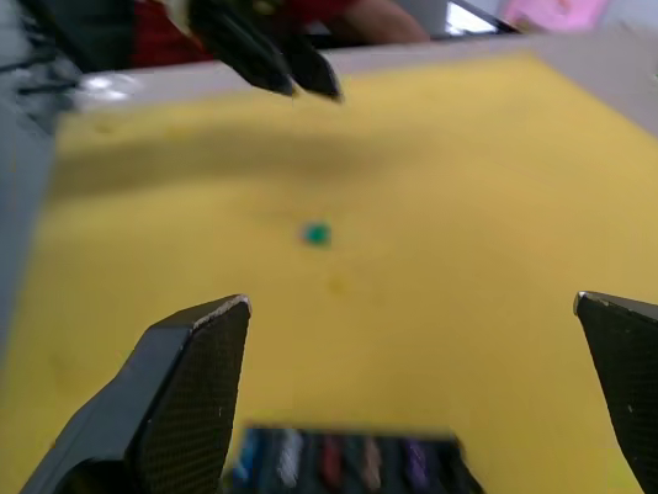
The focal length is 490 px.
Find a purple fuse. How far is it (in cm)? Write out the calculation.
Location: (415, 455)
Opposite edges: (416, 440), (418, 489)
Size in the image = √((418 − 416)² + (489 − 440)²) = 49 px
Real size ≈ 1.9 cm
Distance = focal length × real size ÷ size in the image = 490 × 1.9 ÷ 49 = 19.0 cm
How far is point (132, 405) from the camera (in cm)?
6.1
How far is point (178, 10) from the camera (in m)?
0.341
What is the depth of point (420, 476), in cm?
19.2
